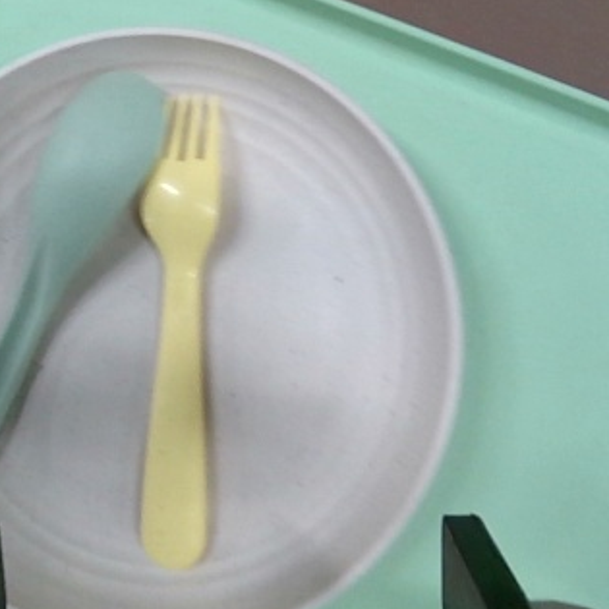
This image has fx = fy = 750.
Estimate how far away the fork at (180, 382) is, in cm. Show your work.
Actual size ≈ 15.7 cm
Edges: (180, 95), (180, 567)
Apparent size = 567 - 95 = 472 px
Distance = focal length × actual size / apparent size = 750 × 15.7 / 472 = 24.9 cm
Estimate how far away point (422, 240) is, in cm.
23.3
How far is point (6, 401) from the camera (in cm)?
25.6
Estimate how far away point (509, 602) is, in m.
0.116
